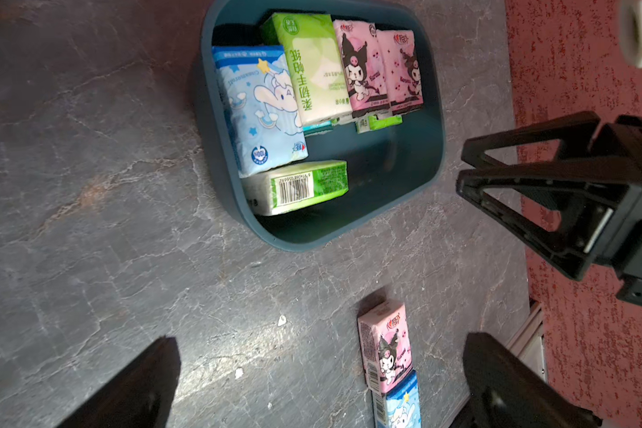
Query: How far to the side of the end effector does the dark teal storage box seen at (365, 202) lie? Tell me briefly.
Result: Best guess: 3.8 cm to the right.
Query: Is the blue pack seen at (401, 418) further left than the gripper is?
Result: Nope
Query: is the pink pack seen at (386, 345) left of the jaws
Result: Nope
Query: depth from camera for the dark teal storage box
Tell me briefly.
Result: 26.9 cm or so.
